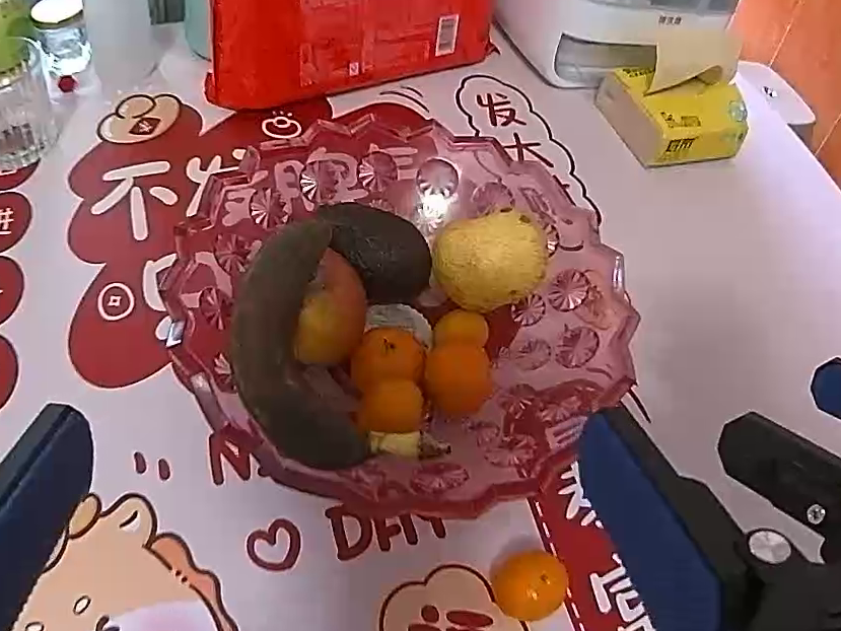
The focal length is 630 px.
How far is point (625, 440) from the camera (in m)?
0.09
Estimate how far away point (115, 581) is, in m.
0.29
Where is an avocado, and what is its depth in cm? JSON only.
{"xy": [391, 255], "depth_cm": 38.2}
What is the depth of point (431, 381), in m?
0.34
